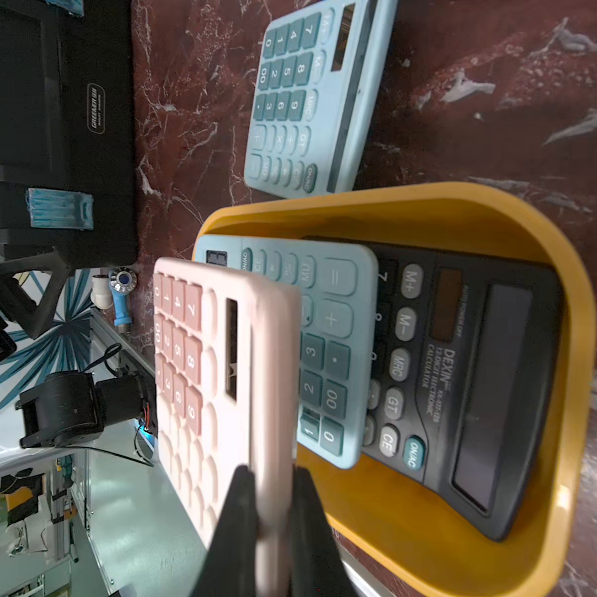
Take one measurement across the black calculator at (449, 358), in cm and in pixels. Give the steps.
Real span ≈ 11.4 cm
Edges: (434, 490), (461, 254)
Span in the image = √((461 - 434)² + (490 - 254)²) = 238 px
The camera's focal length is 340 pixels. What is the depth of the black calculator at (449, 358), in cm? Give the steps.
Depth = focal length · real span / span in the image = 340 · 11.4 / 238 = 16.3 cm
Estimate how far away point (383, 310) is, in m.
0.184
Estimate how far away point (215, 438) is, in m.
0.122
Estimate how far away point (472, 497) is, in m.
0.161
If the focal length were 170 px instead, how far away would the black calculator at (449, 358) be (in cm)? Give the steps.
Depth = focal length · real span / span in the image = 170 · 11.4 / 238 = 8.1 cm
